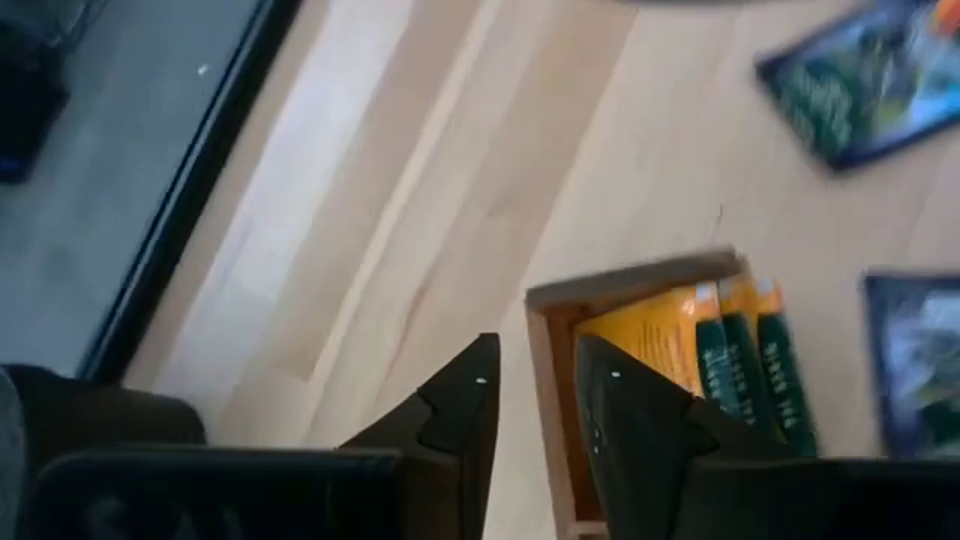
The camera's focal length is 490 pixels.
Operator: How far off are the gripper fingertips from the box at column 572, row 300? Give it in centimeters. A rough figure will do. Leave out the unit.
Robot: 6
